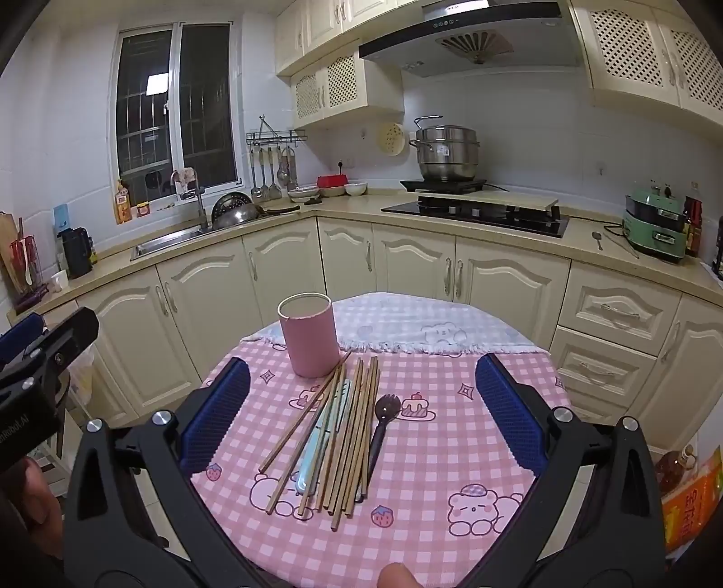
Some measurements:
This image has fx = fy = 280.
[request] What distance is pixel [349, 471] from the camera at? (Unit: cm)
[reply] 25.0 centimetres
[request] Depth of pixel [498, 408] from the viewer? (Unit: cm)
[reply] 9.0 centimetres
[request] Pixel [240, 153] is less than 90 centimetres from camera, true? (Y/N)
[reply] N
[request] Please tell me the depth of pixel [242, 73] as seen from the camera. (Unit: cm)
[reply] 138.1 centimetres
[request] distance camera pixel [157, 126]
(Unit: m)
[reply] 1.190 metres
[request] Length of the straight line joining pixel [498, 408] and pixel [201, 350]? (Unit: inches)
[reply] 54.2 inches
